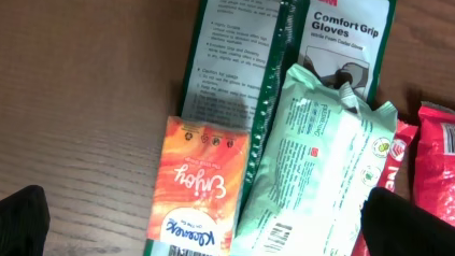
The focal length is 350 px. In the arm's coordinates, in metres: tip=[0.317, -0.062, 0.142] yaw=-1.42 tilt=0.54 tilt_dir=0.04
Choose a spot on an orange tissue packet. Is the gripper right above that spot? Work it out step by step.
Orange tissue packet: pixel (200, 190)
Spot straight below the gripper: (188, 156)
Error right in the picture ≈ 0.007 m
Error up in the picture ≈ -0.019 m
Picture right, in the arm's axes = (cos(yaw), sin(yaw)) = (cos(-1.42), sin(-1.42)) = (0.150, -0.989)
Picture up, in the arm's axes = (-sin(yaw), cos(yaw)) = (0.989, 0.150)
Move = error right · picture right + error up · picture up = 0.007 · (0.150, -0.989) + (-0.019) · (0.989, 0.150) = (-0.018, -0.010) m
Target = tip + move = (0.317, -0.062) + (-0.018, -0.010) = (0.299, -0.072) m
Distance to move = √((-0.018)² + (-0.010)²) = 0.021 m
Lined up (within 0.02 m)? 0.021 ≥ 0.02, so no
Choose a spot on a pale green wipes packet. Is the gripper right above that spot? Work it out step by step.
Pale green wipes packet: pixel (313, 157)
Spot straight below the gripper: (188, 156)
Error right in the picture ≈ 0.077 m
Error up in the picture ≈ -0.002 m
Picture right, in the arm's axes = (cos(yaw), sin(yaw)) = (cos(-1.42), sin(-1.42)) = (0.150, -0.989)
Picture up, in the arm's axes = (-sin(yaw), cos(yaw)) = (0.989, 0.150)
Move = error right · picture right + error up · picture up = 0.077 · (0.150, -0.989) + (-0.002) · (0.989, 0.150) = (0.010, -0.076) m
Target = tip + move = (0.317, -0.062) + (0.010, -0.076) = (0.327, -0.138) m
Distance to move = √(0.010² + (-0.076)²) = 0.077 m
Lined up (within 0.02 m)? 0.077 ≥ 0.02, so no
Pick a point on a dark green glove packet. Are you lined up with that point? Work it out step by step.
Dark green glove packet: pixel (328, 8)
Spot straight below the gripper: (188, 156)
Error right in the picture ≈ 0.098 m
Error up in the picture ≈ 0.099 m
Picture right, in the arm's axes = (cos(yaw), sin(yaw)) = (cos(-1.42), sin(-1.42)) = (0.150, -0.989)
Picture up, in the arm's axes = (-sin(yaw), cos(yaw)) = (0.989, 0.150)
Move = error right · picture right + error up · picture up = 0.098 · (0.150, -0.989) + 0.099 · (0.989, 0.150) = (0.113, -0.082) m
Target = tip + move = (0.317, -0.062) + (0.113, -0.082) = (0.430, -0.144) m
Distance to move = √(0.113² + (-0.082)²) = 0.140 m
Lined up (within 0.02 m)? 0.140 ≥ 0.02, so no
